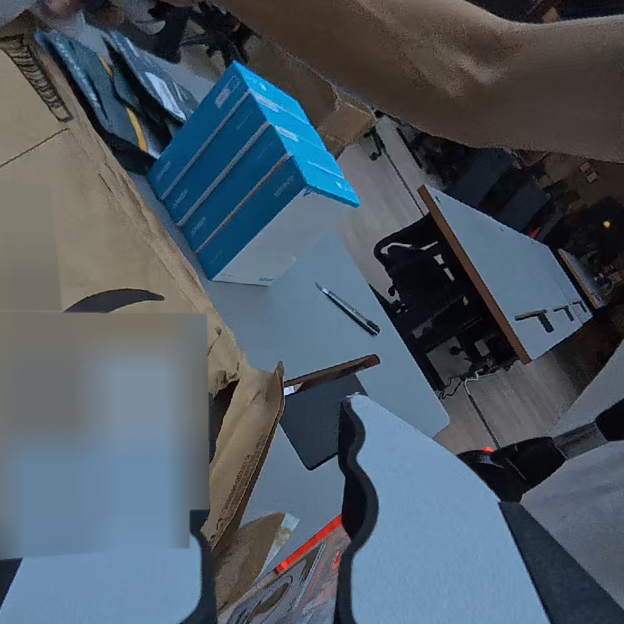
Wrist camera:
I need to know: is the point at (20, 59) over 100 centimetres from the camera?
No
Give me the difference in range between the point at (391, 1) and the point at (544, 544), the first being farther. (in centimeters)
43.3
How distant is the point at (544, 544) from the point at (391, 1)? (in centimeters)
50.7
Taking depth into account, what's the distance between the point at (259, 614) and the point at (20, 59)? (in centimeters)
50.9
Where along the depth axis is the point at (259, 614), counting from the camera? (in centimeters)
43.5
